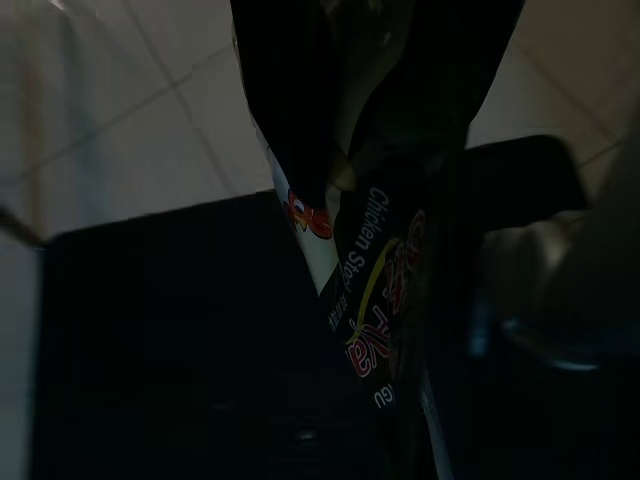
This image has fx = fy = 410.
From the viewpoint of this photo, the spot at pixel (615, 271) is 228mm away.
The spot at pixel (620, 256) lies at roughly 223mm from the camera.
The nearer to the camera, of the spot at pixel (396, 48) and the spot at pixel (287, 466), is the spot at pixel (396, 48).
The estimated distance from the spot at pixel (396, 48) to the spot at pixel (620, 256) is 212mm.
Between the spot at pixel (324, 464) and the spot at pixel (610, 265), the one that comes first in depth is the spot at pixel (610, 265).
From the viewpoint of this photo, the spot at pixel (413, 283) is 109mm away.
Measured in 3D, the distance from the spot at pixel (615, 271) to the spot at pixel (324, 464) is 329mm.
